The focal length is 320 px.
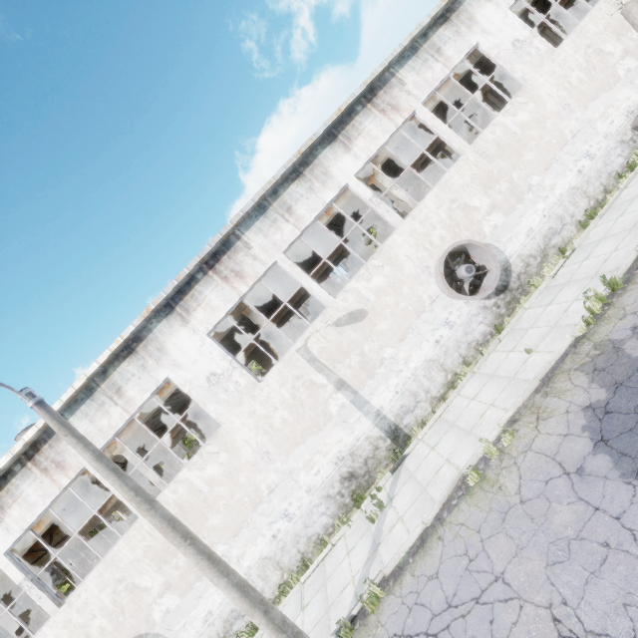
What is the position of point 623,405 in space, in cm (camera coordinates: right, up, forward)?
(552, -156, 579)

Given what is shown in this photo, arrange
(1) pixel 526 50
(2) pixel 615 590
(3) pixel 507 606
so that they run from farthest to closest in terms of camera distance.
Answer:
(1) pixel 526 50 > (3) pixel 507 606 > (2) pixel 615 590

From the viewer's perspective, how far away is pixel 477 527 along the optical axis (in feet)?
21.2

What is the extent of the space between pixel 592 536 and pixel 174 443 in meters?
30.5

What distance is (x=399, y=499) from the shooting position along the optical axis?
935cm

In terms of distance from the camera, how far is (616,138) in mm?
12875

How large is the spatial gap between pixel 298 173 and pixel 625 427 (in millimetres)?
11716

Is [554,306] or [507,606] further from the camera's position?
[554,306]

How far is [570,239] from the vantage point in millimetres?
12422

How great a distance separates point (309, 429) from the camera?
1142cm

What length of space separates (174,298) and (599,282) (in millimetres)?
13460

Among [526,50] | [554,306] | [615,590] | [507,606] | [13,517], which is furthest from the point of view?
[526,50]

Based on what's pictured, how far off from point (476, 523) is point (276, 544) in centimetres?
743

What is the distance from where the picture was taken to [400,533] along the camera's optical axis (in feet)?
27.0

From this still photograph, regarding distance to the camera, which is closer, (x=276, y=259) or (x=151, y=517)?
(x=151, y=517)

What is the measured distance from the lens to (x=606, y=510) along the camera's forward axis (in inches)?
189

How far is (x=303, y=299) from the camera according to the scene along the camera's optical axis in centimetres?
3027

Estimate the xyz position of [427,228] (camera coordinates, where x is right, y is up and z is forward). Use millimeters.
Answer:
(4151, 3462, 12242)

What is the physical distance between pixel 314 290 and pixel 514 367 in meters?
6.90

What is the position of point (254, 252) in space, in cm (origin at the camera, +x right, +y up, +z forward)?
(-240, 247, 1190)

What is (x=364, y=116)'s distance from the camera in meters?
12.5

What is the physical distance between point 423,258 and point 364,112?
625 cm

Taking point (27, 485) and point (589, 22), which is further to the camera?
point (589, 22)
